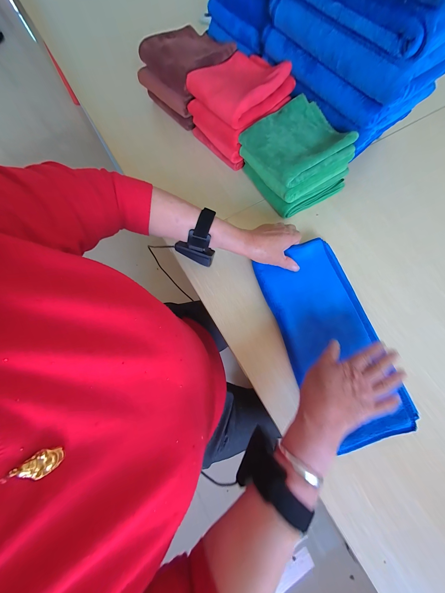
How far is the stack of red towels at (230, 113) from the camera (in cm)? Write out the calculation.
Edges: (288, 61), (221, 159)
Real span ≈ 25.8 cm
Span in the image = √((288 - 221)² + (159 - 61)²) = 119 px
Focal length ≈ 210 px
Distance from the camera = focal length × real span / span in the image = 210 × 25.8 / 119 = 45.5 cm
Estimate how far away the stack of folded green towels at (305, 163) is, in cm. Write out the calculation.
Edges: (263, 197), (356, 132)
Real span ≈ 23.2 cm
Span in the image = √((356 - 263)² + (197 - 132)²) = 113 px
Distance from the camera = focal length × real span / span in the image = 210 × 23.2 / 113 = 43.1 cm
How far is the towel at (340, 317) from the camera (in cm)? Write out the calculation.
Edges: (285, 251), (384, 438)
Real span ≈ 36.2 cm
Span in the image = √((384 - 285)² + (438 - 251)²) = 212 px
Distance from the camera = focal length × real span / span in the image = 210 × 36.2 / 212 = 35.9 cm
